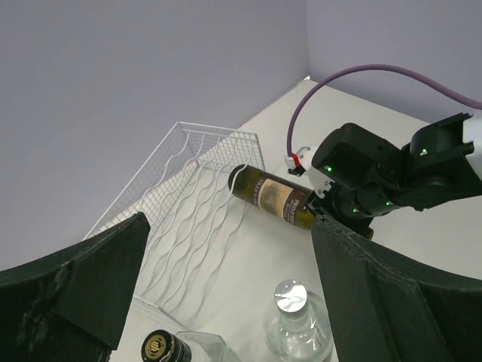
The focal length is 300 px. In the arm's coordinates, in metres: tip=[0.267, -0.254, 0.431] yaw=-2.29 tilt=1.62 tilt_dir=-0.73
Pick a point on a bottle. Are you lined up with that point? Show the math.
Bottle: at (282, 197)
Where the gripper would land if it went straight down: (281, 353)
Gap right in the image: about 0.020 m
Gap up in the image: about 0.257 m
Image right, in the arm's axes = (cos(yaw), sin(yaw)) = (cos(-2.29), sin(-2.29)) = (-0.659, -0.752)
Image up, in the arm's axes = (-sin(yaw), cos(yaw)) = (0.752, -0.659)
Move = gap right * image right + gap up * image up = 0.020 * (-0.659, -0.752) + 0.257 * (0.752, -0.659) = (0.180, -0.184) m
New position = tip + move = (0.267, -0.254) + (0.180, -0.184) = (0.447, -0.438) m
Distance to move = sqrt(0.180^2 + (-0.184)^2) = 0.257 m
Lined up (within 0.02 m)? 0.257 >= 0.02, so no
